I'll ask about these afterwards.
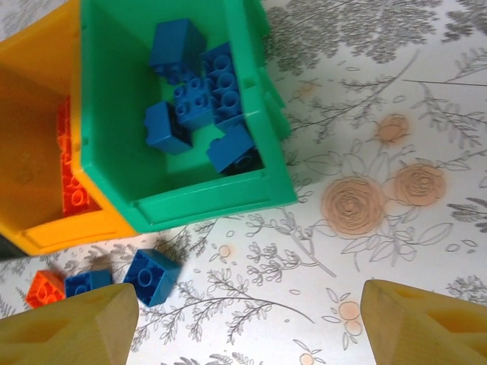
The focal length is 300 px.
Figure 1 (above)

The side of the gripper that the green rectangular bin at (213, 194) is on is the left.
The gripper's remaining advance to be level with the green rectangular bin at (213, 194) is ten centimetres.
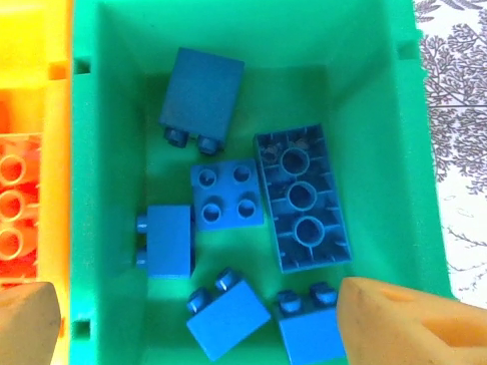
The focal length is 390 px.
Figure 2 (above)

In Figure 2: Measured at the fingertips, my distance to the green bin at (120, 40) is eleven centimetres.
